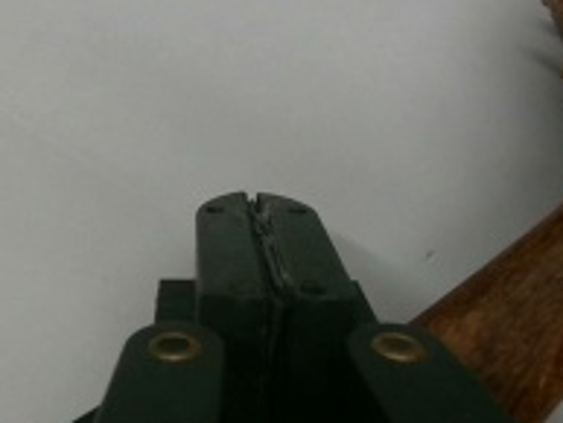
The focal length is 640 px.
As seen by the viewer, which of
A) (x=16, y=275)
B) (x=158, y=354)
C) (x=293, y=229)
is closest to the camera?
(x=158, y=354)

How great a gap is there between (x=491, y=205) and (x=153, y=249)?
6.4cm

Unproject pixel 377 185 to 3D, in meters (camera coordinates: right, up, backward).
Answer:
(0.018, 0.005, -0.126)

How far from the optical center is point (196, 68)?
135mm

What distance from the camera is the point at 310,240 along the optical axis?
8.6cm

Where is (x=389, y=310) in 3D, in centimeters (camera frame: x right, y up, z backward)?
(1.9, -1.8, -11.7)

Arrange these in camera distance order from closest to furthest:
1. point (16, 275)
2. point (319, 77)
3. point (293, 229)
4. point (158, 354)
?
point (158, 354) → point (293, 229) → point (16, 275) → point (319, 77)

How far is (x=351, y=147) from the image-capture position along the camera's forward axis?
0.129m

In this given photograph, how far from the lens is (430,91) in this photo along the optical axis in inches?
5.31

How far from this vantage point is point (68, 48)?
137 mm

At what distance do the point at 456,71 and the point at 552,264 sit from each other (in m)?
0.065

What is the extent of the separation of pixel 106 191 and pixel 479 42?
0.277 ft

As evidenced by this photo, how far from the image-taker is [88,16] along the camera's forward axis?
0.140 metres

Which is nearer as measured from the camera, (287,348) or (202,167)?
(287,348)

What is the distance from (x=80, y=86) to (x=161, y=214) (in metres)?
0.036

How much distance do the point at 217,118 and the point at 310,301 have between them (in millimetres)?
66

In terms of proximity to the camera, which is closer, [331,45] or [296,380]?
[296,380]

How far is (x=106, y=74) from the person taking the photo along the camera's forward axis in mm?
134

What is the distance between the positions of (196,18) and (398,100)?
4.8 centimetres

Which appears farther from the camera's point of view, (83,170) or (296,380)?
(83,170)

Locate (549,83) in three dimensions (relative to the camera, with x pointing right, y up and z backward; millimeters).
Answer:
(54, 26, -137)

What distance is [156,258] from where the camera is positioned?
0.388ft

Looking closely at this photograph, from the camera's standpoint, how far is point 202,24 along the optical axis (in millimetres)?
140
